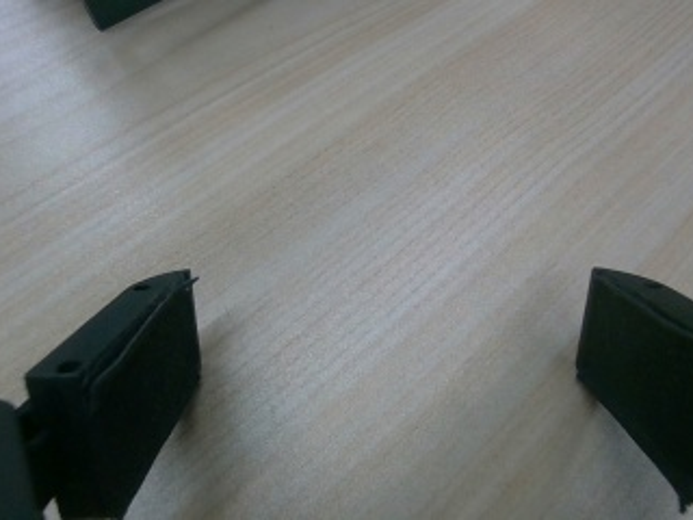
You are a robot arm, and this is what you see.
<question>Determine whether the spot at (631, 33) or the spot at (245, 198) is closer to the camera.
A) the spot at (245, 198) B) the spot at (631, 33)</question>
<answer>A)</answer>
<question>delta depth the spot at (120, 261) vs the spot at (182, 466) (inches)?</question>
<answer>0.9in</answer>
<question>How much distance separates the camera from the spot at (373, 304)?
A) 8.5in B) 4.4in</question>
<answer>B)</answer>
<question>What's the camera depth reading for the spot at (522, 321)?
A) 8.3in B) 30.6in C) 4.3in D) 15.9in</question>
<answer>C)</answer>
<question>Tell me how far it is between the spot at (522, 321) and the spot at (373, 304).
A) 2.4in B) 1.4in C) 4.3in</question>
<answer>B)</answer>
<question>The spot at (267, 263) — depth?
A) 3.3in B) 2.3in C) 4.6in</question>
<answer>C)</answer>
